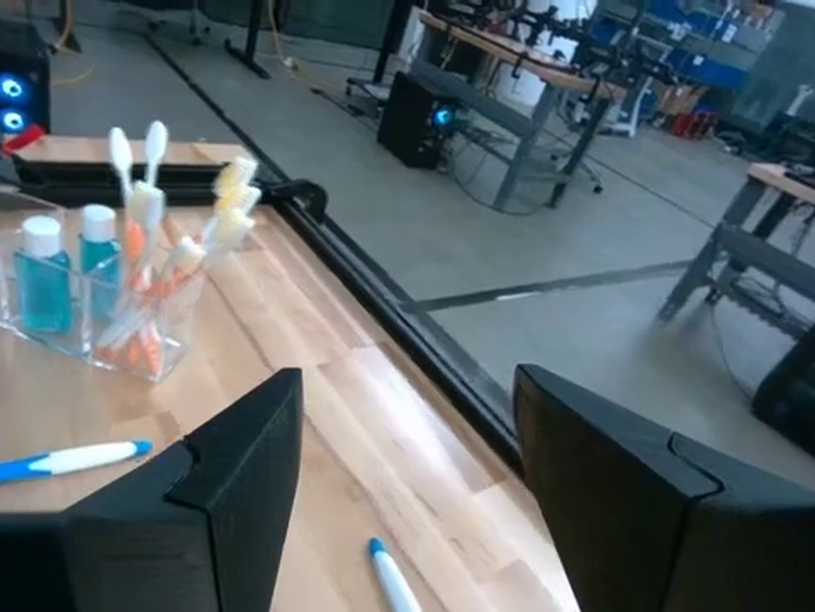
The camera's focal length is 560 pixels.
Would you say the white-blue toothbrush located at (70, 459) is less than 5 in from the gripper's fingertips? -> no
